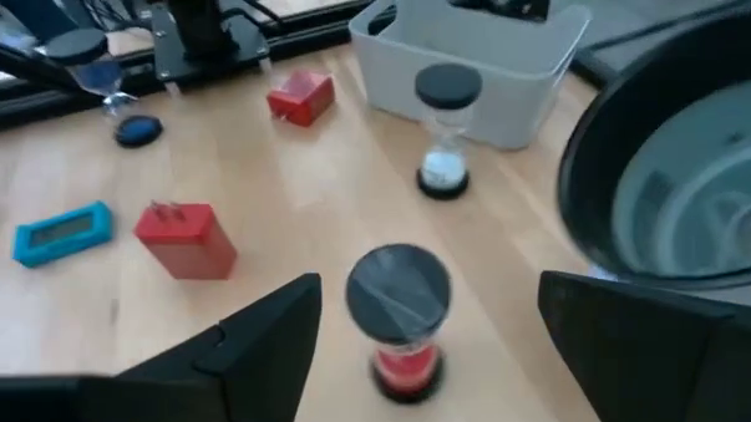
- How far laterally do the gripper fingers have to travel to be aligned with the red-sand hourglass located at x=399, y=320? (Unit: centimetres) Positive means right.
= -1.0
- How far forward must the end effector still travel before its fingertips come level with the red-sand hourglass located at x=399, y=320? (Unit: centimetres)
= 4.7
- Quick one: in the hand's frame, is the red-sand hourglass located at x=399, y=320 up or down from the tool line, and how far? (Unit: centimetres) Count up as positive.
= -4.1
